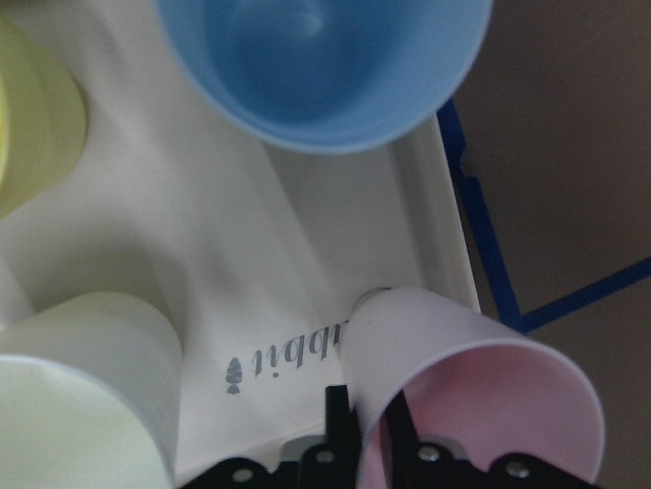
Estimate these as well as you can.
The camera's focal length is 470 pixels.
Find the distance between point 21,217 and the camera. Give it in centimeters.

roughly 18.0 cm

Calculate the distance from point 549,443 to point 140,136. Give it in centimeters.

roughly 18.4 cm

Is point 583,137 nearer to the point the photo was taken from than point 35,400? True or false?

false

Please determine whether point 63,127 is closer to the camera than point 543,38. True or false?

true

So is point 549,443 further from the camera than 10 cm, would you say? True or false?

true

